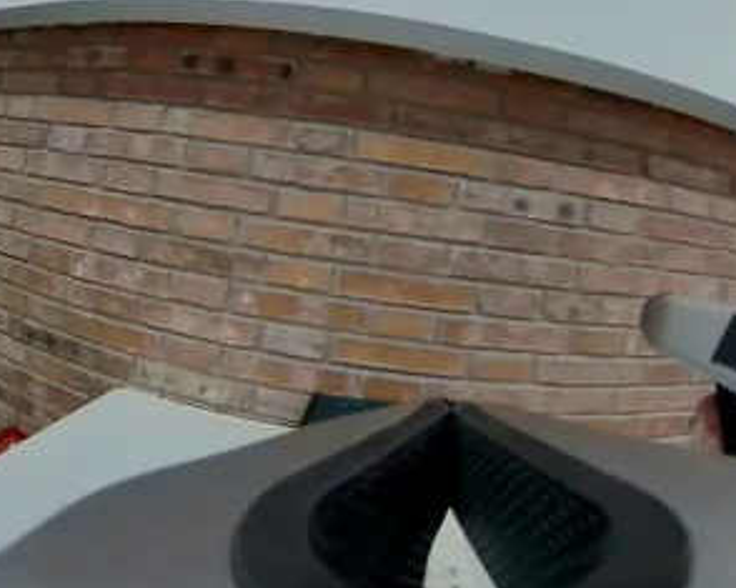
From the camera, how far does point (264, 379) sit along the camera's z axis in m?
0.707

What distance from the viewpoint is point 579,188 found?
0.599m

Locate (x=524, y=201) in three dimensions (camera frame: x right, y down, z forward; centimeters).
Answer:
(27.5, -16.0, 61.3)

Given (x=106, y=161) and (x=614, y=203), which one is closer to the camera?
(x=614, y=203)

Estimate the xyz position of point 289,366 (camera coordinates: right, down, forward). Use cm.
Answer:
(-14.2, 13.1, 69.9)

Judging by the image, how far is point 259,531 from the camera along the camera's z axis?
59 mm

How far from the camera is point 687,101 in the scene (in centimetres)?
45.9

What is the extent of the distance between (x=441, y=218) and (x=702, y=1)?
65.6 cm

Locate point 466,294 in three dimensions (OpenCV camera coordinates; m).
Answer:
(0.171, 0.003, 0.649)

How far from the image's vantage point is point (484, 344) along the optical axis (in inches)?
26.00

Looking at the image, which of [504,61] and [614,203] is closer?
[504,61]

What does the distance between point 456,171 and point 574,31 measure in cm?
30.6

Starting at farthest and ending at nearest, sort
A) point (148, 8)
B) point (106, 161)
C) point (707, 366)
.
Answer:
point (106, 161) > point (148, 8) > point (707, 366)

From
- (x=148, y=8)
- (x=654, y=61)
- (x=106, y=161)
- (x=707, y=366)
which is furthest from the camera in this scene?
(x=106, y=161)

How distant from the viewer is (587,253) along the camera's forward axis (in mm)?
618

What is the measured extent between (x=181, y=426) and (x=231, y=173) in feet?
1.484

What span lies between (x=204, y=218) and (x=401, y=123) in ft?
1.293

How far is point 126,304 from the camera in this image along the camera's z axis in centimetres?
71.4

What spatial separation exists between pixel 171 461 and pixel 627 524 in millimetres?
659

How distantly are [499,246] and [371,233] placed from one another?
0.739 ft

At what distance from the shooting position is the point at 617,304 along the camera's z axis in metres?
0.628

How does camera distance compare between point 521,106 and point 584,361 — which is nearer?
point 521,106

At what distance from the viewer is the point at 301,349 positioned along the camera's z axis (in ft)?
2.267
